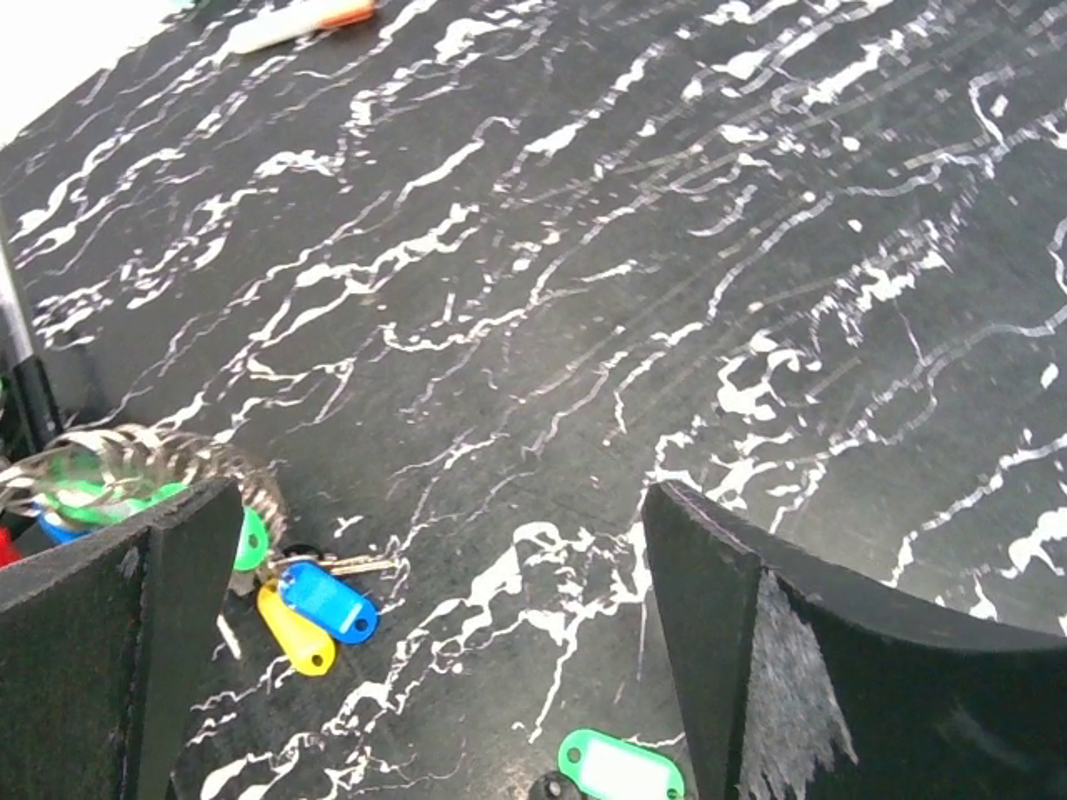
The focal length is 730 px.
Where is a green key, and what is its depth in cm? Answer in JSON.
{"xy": [591, 749], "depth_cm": 28.1}
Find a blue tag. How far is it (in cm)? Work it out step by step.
Position in the image: (315, 592)
Endpoints: (283, 572), (373, 634)
Size in the image = sqrt((373 - 283)^2 + (634 - 572)^2) = 109 px
Actual size ≈ 5.0 cm
Distance = focal length * actual size / size in the image = 730 * 5.0 / 109 = 33.5 cm
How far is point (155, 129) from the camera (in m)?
0.551
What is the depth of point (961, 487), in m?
0.279
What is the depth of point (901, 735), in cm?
6.2
